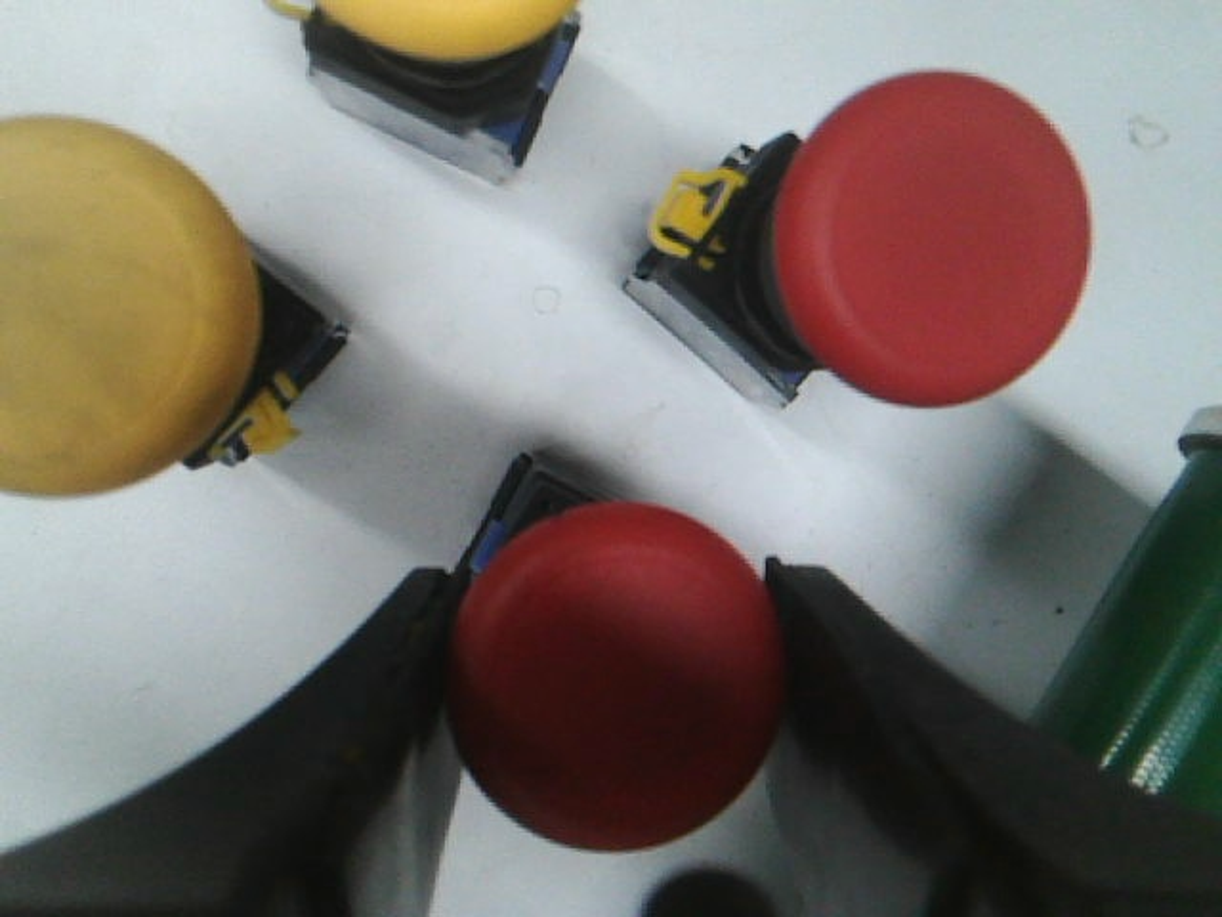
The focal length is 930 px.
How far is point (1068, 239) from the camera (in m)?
0.108
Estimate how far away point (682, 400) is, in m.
0.180
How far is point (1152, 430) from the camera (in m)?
0.195
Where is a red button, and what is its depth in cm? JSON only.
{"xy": [930, 218], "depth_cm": 10.5}
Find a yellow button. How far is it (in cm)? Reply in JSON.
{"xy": [128, 287], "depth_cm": 9.4}
